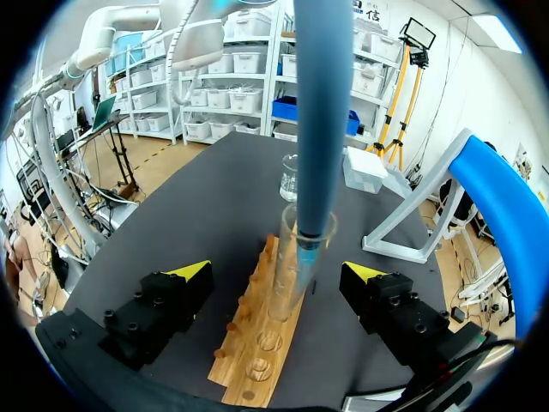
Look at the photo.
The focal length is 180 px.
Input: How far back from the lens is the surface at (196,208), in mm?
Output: About 344 millimeters.
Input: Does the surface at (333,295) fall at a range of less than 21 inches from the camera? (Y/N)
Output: Y.
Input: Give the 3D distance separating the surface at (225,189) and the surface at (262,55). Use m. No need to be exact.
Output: About 1.76 meters.
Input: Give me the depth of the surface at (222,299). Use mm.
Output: About 217 millimeters.
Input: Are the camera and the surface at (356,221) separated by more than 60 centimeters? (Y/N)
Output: N.
